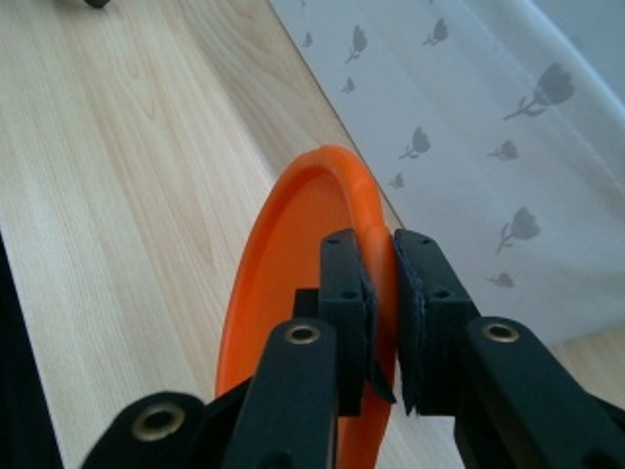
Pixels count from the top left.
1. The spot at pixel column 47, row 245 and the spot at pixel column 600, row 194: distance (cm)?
34.2 cm
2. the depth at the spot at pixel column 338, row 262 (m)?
0.093 m
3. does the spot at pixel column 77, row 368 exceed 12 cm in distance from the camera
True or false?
true
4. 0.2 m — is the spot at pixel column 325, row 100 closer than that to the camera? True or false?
false
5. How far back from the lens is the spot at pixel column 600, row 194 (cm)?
18.8 cm
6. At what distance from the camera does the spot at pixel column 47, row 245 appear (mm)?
308 mm
